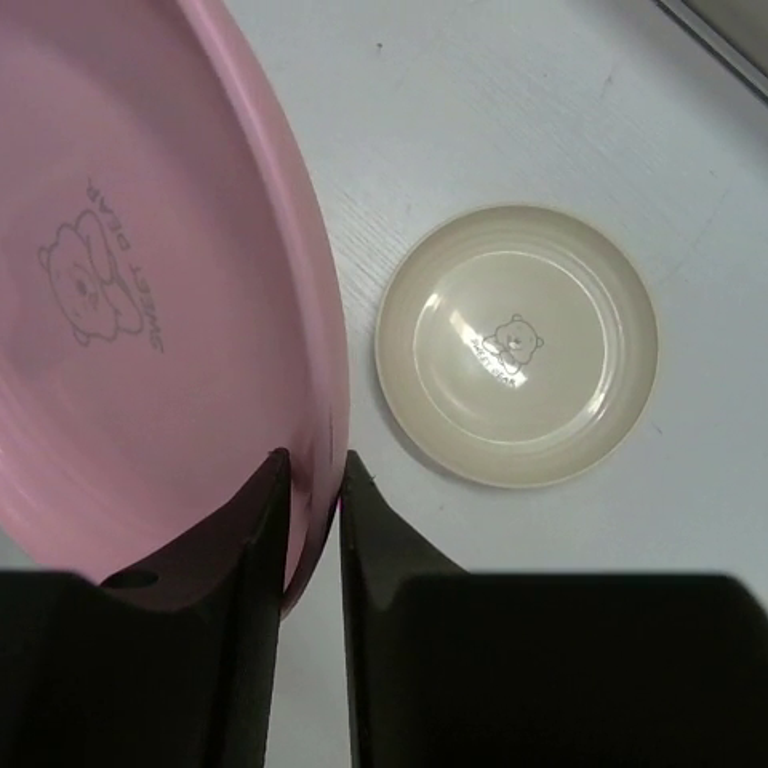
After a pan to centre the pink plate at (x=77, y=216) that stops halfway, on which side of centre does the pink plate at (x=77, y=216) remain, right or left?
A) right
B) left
B)
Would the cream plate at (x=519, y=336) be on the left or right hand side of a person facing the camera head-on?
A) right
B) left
B)
